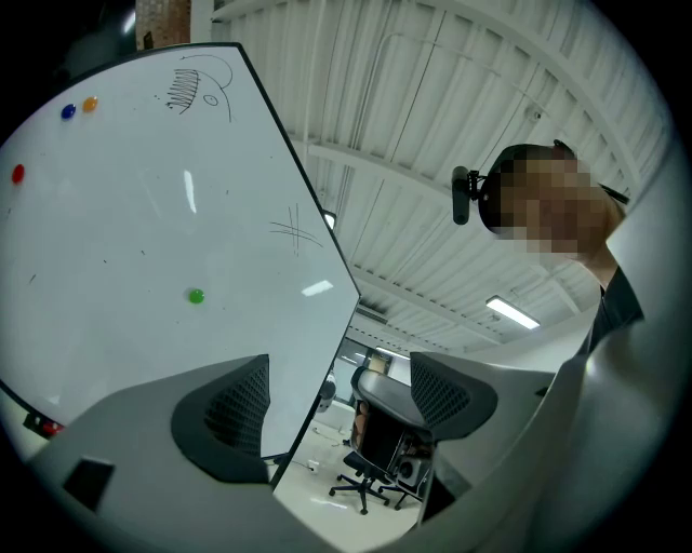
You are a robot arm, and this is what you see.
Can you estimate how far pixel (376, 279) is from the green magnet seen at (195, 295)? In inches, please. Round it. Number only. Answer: 109
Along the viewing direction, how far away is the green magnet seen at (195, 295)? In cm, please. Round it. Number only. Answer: 27
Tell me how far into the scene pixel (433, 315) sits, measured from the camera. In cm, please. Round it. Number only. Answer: 296
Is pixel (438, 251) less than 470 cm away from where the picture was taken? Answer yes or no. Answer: yes
